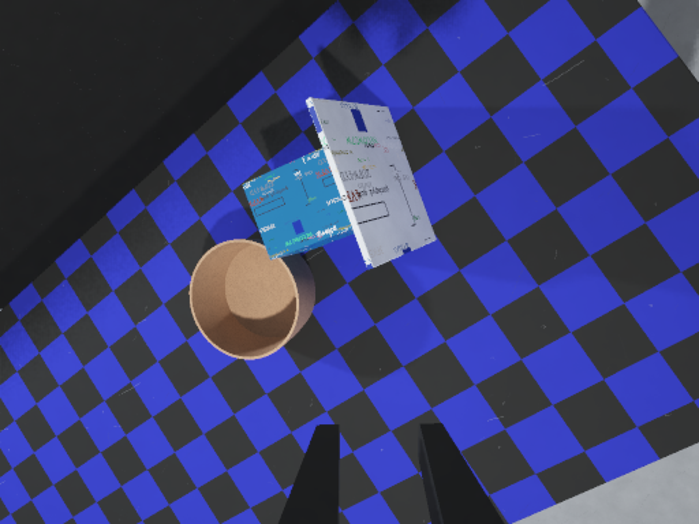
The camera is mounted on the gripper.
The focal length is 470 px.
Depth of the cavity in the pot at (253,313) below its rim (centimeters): 6.2 cm
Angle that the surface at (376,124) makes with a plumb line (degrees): 18 deg
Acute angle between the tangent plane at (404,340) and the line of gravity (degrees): 90 deg
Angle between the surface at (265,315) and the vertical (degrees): 90 deg
